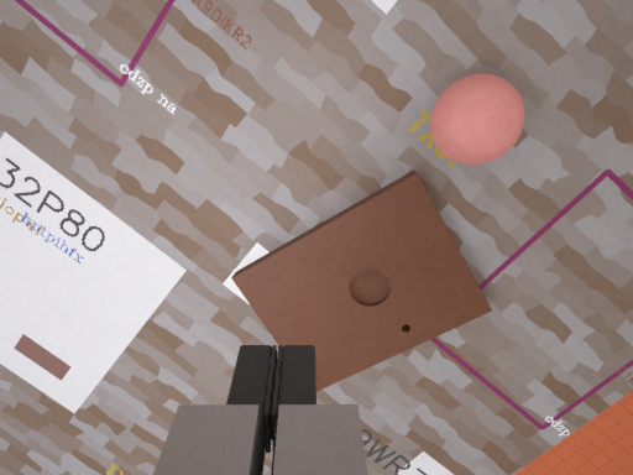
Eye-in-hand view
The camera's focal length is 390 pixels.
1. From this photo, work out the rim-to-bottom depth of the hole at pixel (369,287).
0.5cm.
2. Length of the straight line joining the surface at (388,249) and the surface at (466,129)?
8.0cm.
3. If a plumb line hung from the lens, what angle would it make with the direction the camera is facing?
18°.
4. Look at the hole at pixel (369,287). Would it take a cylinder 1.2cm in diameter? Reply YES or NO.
YES.
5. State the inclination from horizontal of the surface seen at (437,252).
0°.
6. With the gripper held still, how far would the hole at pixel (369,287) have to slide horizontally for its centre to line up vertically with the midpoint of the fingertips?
4.1cm.
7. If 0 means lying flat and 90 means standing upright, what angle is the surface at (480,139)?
23°.
